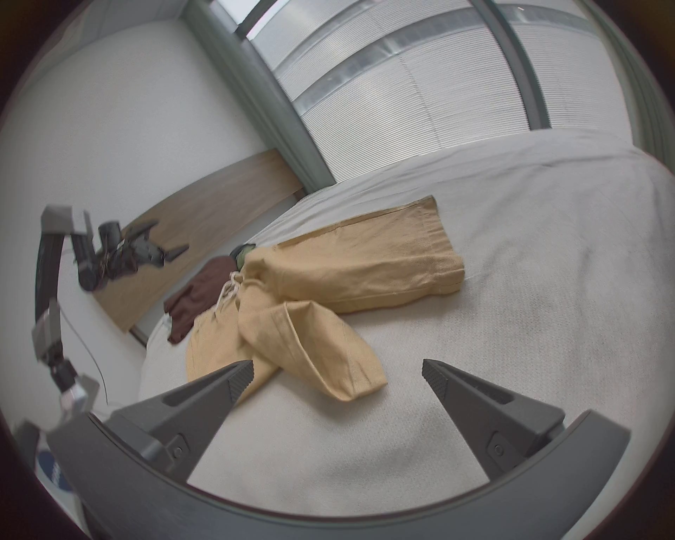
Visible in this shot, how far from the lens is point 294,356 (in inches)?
5.10

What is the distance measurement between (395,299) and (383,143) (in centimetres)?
121.6

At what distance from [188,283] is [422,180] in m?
0.748

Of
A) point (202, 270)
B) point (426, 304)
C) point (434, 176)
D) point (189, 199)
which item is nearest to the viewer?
point (426, 304)

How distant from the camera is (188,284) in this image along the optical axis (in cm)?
46.9

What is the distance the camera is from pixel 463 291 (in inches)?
5.26

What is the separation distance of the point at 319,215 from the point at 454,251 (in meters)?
0.495

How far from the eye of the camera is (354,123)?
0.989 meters

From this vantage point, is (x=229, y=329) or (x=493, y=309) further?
(x=229, y=329)

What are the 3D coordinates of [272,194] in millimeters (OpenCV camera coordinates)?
(-454, -537, 1190)

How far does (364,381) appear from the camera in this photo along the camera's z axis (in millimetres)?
110

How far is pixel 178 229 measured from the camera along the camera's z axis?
754mm

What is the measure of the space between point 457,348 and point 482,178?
357 mm

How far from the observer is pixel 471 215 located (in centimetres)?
20.6

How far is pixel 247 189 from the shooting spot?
1058mm

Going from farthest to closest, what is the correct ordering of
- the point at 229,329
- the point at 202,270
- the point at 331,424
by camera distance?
the point at 202,270
the point at 229,329
the point at 331,424

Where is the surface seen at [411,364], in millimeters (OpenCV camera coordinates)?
(52, 65, 114)

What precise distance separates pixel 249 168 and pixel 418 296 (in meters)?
1.342

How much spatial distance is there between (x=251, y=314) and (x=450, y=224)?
27.8cm

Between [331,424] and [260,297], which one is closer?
[331,424]

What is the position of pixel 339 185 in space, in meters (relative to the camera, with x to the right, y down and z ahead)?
(0.015, -0.516, 1.049)

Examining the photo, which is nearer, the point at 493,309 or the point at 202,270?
the point at 493,309

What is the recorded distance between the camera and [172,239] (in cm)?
72.7
